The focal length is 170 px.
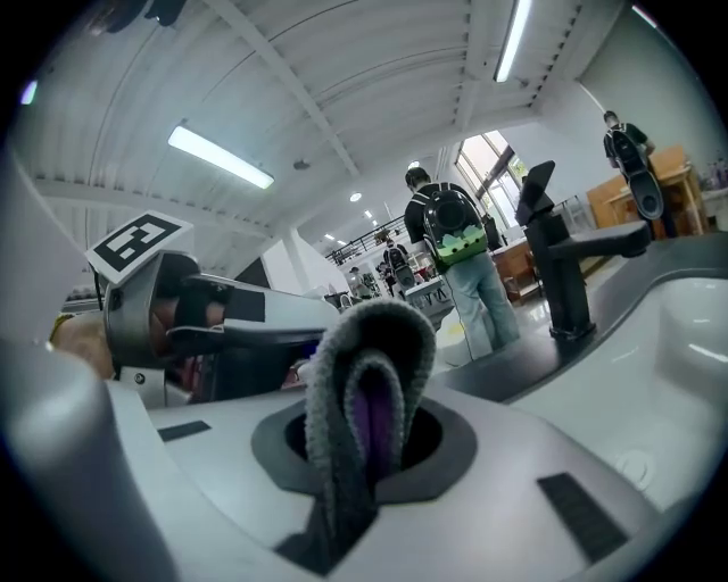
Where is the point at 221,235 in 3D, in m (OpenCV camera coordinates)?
(-2.543, -0.974, 2.359)

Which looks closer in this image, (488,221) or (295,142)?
(295,142)

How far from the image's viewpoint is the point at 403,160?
2.316m

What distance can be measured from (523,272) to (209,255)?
16.939ft

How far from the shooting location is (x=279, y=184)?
2.098 meters

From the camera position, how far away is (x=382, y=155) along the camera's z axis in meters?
2.315

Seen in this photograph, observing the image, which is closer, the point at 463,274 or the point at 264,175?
the point at 463,274

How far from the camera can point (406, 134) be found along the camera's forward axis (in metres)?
2.048

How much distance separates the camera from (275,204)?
2453mm

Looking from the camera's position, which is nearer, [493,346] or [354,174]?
[493,346]

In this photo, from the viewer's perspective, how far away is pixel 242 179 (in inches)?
65.68

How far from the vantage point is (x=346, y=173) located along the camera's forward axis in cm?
247.3

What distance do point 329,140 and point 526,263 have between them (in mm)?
2818

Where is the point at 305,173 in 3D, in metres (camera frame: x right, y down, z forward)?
(-0.917, -1.738, 2.135)

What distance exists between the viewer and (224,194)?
171.6cm

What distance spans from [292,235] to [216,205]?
132.0 centimetres

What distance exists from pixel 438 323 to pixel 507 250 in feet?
4.406
